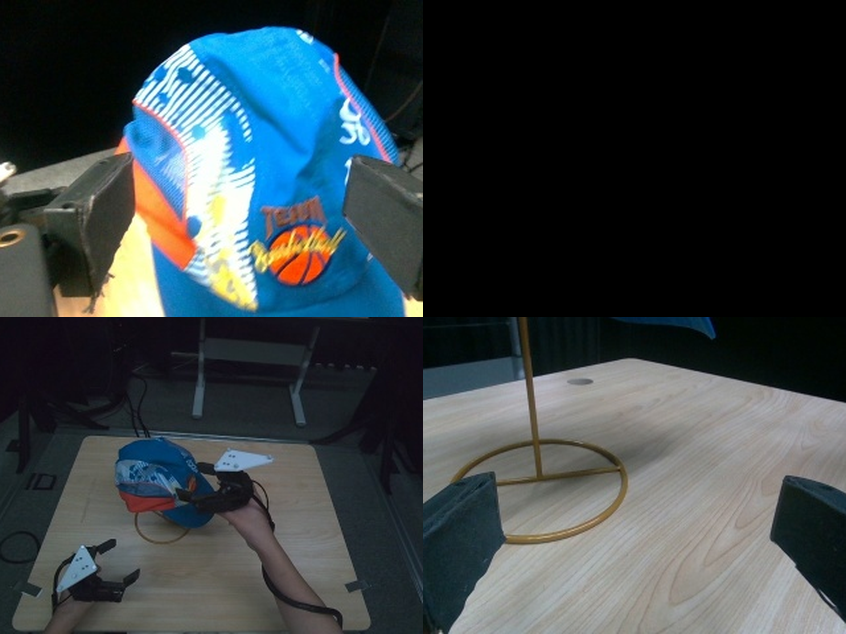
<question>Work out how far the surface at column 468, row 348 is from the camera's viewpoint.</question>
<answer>177.1cm</answer>
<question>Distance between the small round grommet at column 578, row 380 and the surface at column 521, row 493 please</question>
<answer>36.7cm</answer>
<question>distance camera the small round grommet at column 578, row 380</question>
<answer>55.0cm</answer>
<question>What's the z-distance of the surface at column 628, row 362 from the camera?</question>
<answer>70.4cm</answer>
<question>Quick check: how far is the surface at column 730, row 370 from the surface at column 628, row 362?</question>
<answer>46.9cm</answer>
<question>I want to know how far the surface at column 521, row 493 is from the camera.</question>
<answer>24.2cm</answer>
